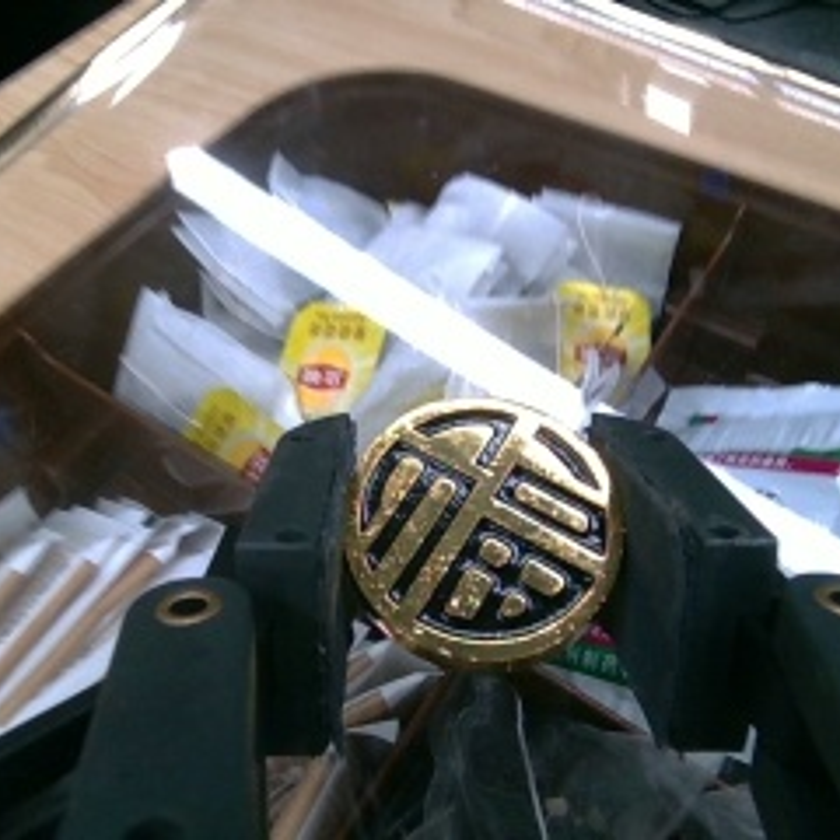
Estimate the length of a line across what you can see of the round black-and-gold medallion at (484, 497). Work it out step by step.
Actual size ≈ 3.1 cm
Edge pixels: (484, 400), (484, 663)
Size in pixels = 663 − 400 = 263 px
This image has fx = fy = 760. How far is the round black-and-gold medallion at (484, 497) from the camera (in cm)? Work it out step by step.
Distance from the camera = focal length × actual size / size in pixels = 760 × 3.1 / 263 = 9.0 cm
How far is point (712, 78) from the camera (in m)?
0.311
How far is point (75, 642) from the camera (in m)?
0.156
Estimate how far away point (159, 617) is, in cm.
6.6
